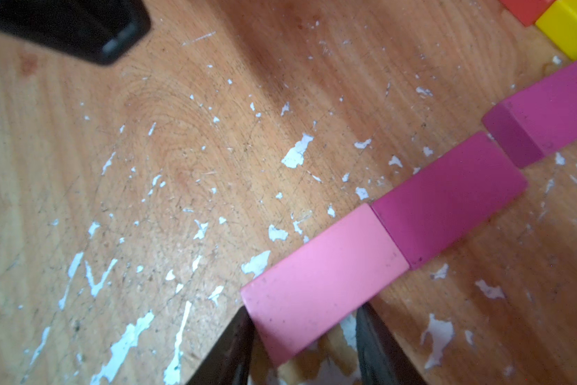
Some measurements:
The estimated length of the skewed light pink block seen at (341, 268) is sixty millimetres.
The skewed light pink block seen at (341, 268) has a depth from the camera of ninety-one millimetres.
